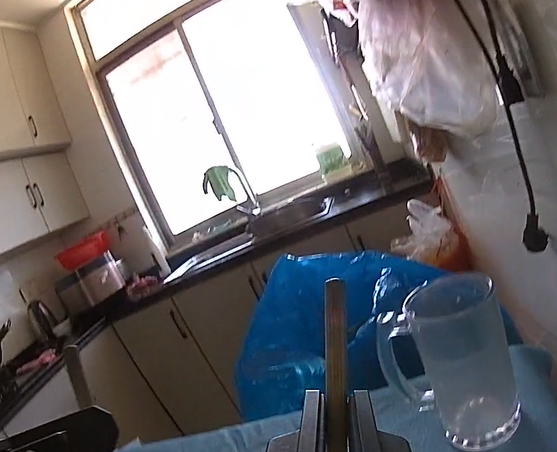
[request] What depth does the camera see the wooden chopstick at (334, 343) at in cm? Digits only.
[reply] 11.7
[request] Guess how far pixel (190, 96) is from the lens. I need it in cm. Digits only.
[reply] 200.1
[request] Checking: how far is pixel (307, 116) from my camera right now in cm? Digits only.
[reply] 190.1
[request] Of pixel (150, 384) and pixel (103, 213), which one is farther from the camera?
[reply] pixel (103, 213)
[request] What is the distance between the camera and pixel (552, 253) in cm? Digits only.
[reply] 45.3
